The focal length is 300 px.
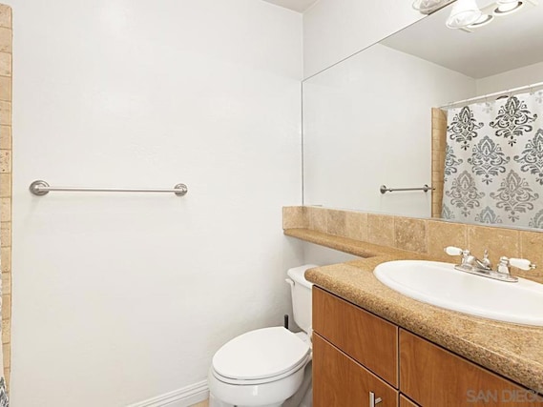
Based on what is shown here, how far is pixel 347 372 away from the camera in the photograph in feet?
2.91

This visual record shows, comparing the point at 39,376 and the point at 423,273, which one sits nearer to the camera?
the point at 423,273

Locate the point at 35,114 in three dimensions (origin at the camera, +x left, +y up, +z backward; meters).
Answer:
(0.98, 0.37, -1.30)

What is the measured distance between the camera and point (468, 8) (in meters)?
1.11

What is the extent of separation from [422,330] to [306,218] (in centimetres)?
131

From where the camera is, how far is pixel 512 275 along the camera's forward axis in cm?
89

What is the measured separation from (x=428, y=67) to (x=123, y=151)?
144 centimetres

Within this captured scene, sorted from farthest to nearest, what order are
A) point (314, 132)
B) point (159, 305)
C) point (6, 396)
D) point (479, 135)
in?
point (314, 132) > point (159, 305) > point (479, 135) > point (6, 396)

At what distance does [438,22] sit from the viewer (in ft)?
3.96

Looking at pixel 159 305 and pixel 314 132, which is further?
pixel 314 132

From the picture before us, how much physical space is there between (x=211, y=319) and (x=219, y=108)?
1.18 meters

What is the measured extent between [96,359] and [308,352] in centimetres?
99

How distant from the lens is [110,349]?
4.79 ft

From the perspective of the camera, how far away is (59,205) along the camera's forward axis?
1346 mm

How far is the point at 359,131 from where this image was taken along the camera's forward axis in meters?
1.63

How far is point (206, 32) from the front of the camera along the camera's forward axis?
1.64 meters

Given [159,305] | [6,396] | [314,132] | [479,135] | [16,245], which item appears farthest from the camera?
[314,132]

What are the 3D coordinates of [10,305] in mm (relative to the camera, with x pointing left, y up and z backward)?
(1062, -416, -1265)

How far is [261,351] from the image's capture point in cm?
136

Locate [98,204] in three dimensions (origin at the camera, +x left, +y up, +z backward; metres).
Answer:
(0.80, 0.00, -1.42)

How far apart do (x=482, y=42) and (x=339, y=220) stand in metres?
1.01

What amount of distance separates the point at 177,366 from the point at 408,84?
1.84m

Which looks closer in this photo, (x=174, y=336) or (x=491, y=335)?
(x=491, y=335)
